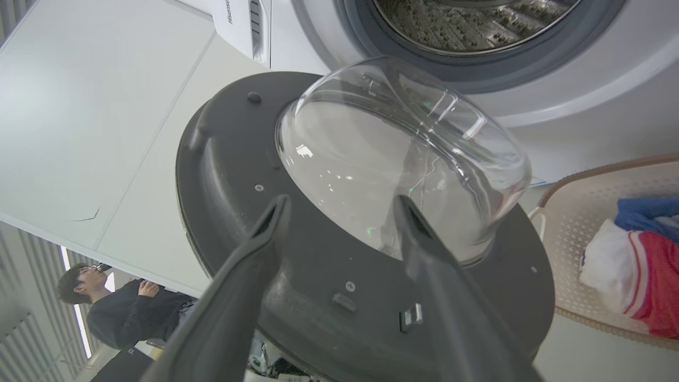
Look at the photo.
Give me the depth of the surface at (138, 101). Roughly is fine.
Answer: 35 inches
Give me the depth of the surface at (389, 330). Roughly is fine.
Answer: 7 inches
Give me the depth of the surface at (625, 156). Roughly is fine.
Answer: 17 inches
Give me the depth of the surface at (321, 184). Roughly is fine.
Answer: 9 inches
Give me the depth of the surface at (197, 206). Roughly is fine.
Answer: 8 inches
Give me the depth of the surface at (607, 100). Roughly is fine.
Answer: 14 inches
